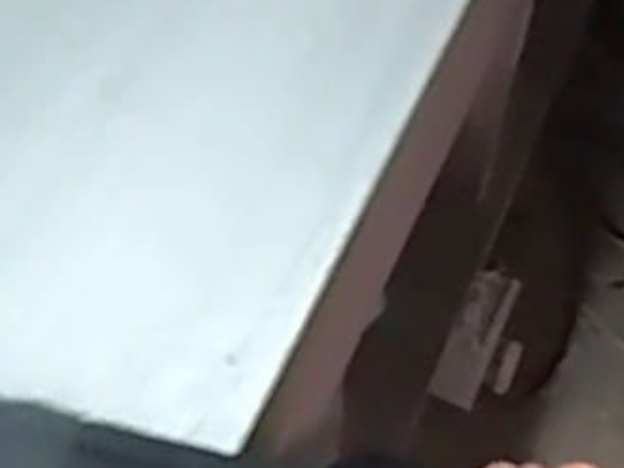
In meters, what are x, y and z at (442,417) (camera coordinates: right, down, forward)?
(0.120, 0.168, 1.151)

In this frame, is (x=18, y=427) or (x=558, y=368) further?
(x=558, y=368)

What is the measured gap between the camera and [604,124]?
127.7cm

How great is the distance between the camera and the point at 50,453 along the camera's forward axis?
1.102 feet

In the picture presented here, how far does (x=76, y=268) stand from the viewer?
391mm

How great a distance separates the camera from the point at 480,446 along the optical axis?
1161 mm

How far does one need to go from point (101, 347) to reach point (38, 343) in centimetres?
1.8

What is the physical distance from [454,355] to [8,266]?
0.68 metres

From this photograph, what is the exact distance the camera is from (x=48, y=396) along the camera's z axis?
35.4 cm

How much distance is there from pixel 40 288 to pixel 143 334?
36 millimetres

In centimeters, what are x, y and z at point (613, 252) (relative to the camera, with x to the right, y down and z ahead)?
(30.3, 1.9, 126.3)

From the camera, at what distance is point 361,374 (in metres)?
0.95

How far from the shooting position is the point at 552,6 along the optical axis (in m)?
1.09

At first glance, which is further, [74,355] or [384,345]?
[384,345]

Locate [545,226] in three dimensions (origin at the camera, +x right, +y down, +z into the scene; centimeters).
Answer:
(22.6, -0.7, 122.0)

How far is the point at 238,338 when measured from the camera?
0.38 meters

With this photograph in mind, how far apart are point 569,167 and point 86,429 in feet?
3.19

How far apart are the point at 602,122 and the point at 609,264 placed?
0.14 metres

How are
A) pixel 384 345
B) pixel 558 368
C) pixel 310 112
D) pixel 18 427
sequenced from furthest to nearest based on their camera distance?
1. pixel 558 368
2. pixel 384 345
3. pixel 310 112
4. pixel 18 427

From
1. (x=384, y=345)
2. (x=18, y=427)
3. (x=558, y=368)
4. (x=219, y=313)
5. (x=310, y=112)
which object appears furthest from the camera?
(x=558, y=368)

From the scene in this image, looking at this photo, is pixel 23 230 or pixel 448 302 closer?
pixel 23 230

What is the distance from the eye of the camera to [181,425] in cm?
35.2

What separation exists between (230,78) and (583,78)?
882mm
